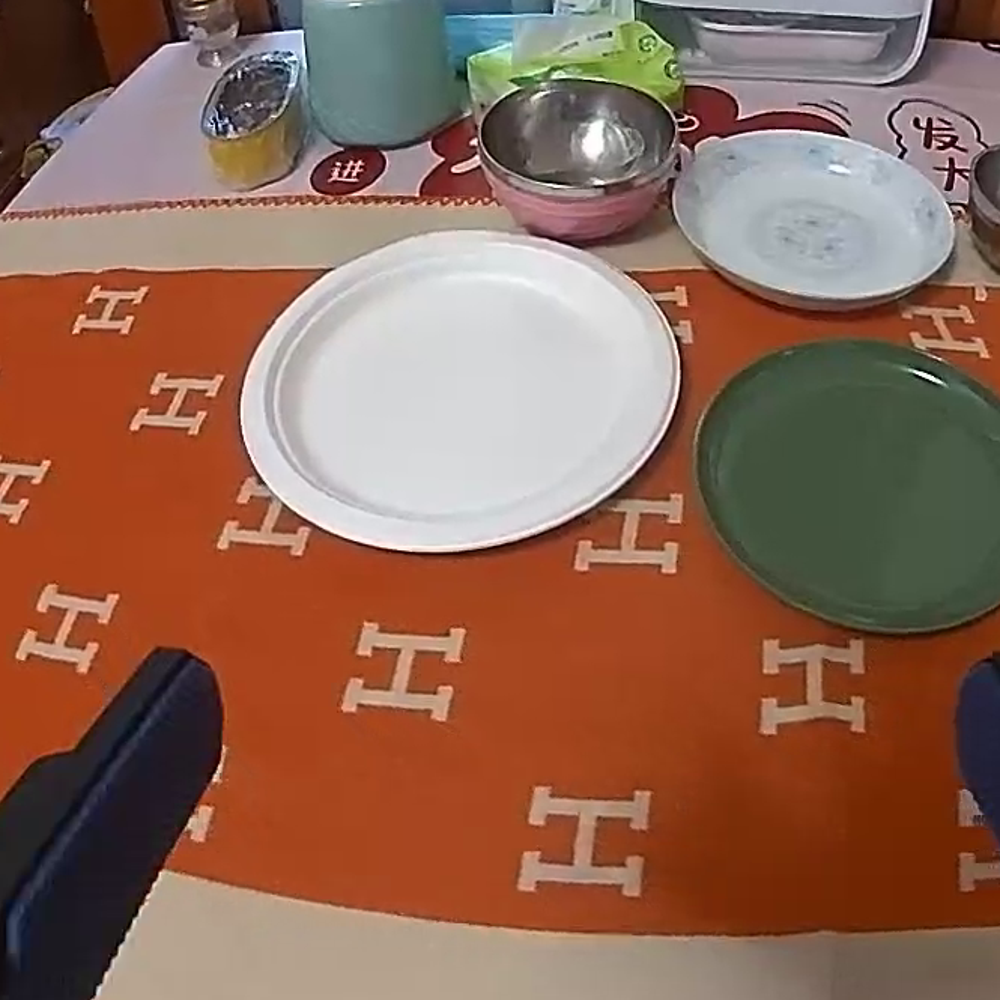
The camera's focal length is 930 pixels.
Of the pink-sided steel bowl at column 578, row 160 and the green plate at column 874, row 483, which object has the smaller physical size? The pink-sided steel bowl.
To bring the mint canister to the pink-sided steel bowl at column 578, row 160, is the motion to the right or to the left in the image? Right.
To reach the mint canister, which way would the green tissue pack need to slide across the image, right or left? Left.
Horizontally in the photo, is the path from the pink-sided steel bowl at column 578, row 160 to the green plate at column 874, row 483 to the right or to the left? Right.
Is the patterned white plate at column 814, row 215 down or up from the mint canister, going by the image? Down.
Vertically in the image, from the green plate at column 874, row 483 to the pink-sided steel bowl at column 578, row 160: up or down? Up.
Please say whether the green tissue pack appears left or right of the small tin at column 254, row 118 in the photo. Right.
